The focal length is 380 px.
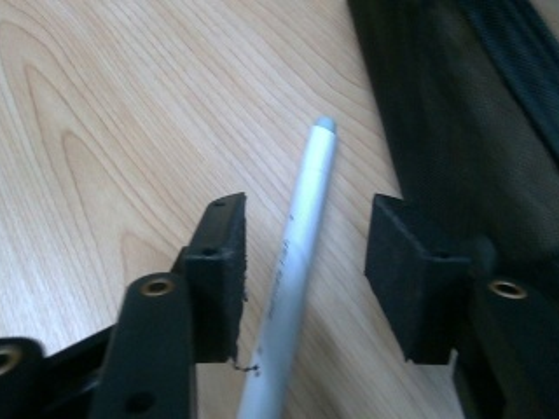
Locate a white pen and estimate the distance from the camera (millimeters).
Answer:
[294,262], 133 millimeters

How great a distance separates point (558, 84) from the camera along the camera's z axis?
0.090m

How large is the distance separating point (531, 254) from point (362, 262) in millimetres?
62

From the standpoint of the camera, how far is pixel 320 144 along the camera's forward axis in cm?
15.7

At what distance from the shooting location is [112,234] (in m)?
0.141

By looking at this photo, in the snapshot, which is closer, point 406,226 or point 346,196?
point 406,226

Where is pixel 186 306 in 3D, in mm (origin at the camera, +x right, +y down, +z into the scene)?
(-16, 17, 65)

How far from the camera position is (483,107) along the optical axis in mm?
101

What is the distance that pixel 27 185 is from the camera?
0.485 feet

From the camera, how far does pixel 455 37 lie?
10.8 cm

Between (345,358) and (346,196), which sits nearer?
(345,358)

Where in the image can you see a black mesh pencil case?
(503,149)

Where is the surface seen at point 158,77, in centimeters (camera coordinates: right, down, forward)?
(-5.9, -6.4, 18.2)

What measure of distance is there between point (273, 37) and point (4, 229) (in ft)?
0.510

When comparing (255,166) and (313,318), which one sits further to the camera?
(255,166)

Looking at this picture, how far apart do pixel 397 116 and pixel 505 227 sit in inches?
2.82

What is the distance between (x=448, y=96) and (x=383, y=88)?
0.184 ft

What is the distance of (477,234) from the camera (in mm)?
90

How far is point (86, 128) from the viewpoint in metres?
0.164
